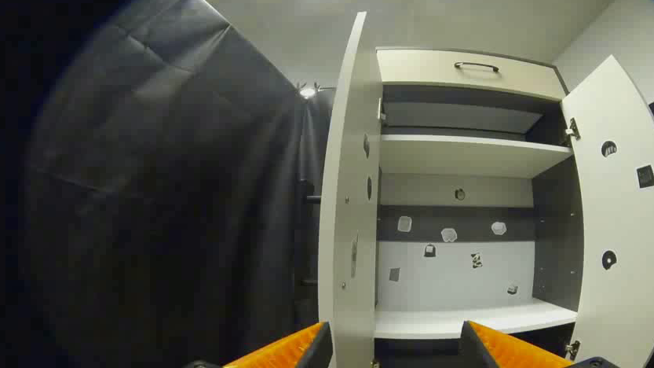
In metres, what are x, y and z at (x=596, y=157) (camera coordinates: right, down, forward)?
(0.501, -0.086, 0.268)

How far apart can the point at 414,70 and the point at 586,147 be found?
0.46 meters

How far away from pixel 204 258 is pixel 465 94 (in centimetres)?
85.1

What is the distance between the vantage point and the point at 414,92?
57.4 centimetres

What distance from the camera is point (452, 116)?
64.2 centimetres

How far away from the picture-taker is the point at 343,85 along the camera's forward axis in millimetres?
268

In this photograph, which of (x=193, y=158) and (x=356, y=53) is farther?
(x=193, y=158)

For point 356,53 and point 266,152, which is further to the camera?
point 266,152

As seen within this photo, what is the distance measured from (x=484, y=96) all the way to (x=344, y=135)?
494 millimetres

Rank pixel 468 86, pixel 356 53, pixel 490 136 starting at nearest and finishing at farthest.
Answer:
pixel 356 53, pixel 468 86, pixel 490 136

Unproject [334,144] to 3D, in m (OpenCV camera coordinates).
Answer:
(0.006, -0.043, 0.240)

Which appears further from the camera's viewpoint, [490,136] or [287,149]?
[287,149]

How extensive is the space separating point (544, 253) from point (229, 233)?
36.71 inches

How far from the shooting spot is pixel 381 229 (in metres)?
0.68

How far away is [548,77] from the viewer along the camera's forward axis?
41.0cm

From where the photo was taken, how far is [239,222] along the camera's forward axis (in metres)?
0.77

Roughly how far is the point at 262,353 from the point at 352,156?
231mm

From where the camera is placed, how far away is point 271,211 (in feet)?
3.02

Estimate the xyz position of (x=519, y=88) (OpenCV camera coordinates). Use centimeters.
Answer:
(44.3, -29.4, 44.2)

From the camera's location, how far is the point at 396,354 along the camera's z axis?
21.29 inches

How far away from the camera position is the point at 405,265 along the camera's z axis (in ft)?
2.08

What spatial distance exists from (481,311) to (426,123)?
0.65m

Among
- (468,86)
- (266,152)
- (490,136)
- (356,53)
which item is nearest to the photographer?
(356,53)
